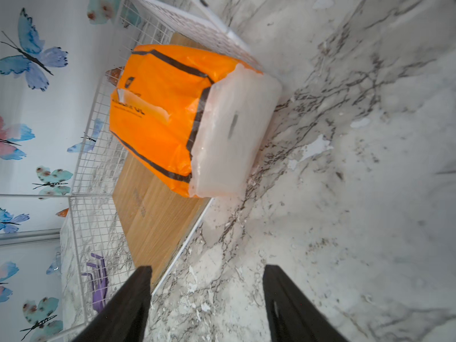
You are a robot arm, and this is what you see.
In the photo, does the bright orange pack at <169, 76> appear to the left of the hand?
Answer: Yes
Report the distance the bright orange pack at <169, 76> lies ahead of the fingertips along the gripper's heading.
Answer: 9 cm
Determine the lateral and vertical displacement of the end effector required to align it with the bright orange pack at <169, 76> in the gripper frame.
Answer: Left: 2 cm; up: 8 cm
